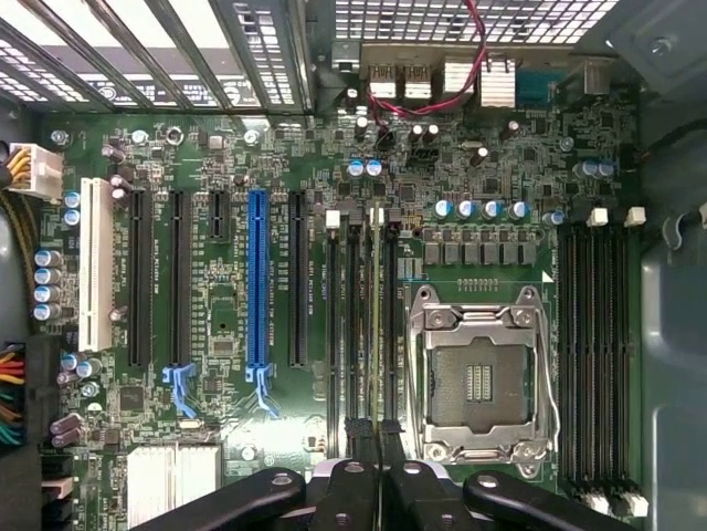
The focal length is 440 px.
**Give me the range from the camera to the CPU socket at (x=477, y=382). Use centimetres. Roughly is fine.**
23cm

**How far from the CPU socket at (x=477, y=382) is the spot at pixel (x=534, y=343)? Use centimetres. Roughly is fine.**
4cm

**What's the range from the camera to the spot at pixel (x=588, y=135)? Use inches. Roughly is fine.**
9in

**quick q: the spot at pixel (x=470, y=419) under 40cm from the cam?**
Yes

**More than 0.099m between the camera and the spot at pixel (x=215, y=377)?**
Yes

